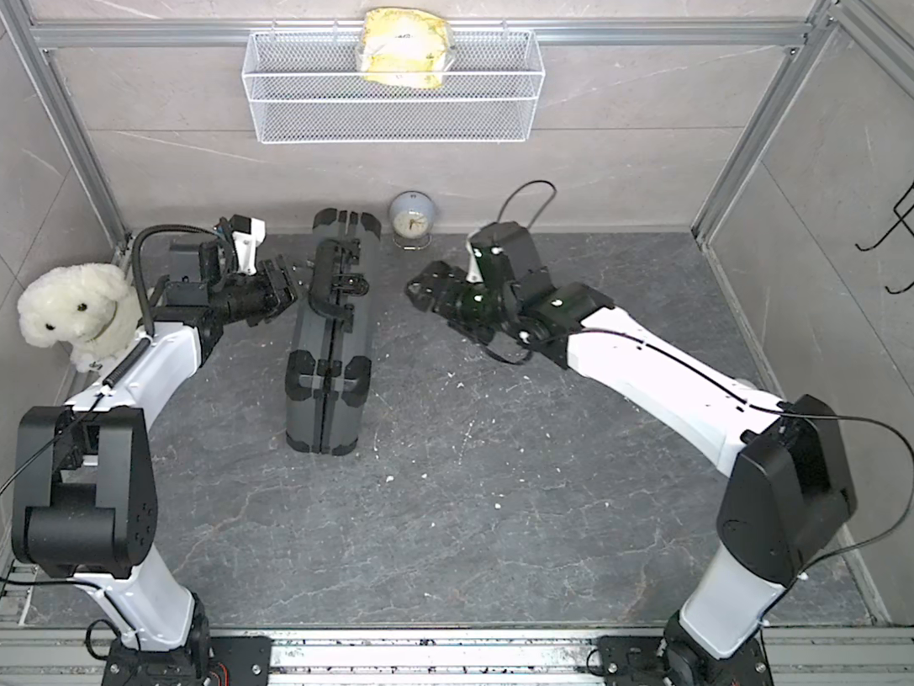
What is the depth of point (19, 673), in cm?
76.6
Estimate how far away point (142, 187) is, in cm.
118.3
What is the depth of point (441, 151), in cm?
112.0
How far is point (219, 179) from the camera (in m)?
1.180
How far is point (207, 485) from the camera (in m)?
0.904
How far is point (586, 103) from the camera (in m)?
1.049
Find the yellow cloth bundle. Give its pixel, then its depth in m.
(402, 45), 0.871 m
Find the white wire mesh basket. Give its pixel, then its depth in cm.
(297, 85), 91.8 cm
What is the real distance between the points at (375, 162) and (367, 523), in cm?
62.7
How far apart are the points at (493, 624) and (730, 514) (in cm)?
41.3
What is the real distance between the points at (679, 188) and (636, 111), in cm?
22.2
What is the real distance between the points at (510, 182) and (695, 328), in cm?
62.9
